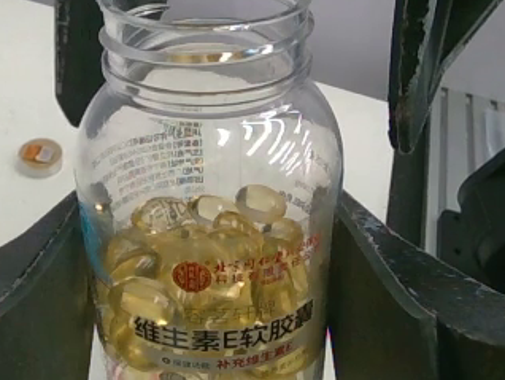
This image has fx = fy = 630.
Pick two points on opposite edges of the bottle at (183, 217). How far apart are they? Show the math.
Physical size ≈ 4.7 cm
Endpoints: (81, 217), (332, 217)
Size in the image = 332 - 81 = 251 px
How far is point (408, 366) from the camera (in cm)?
7.6
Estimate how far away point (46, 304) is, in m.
0.096
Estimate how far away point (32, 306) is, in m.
0.089
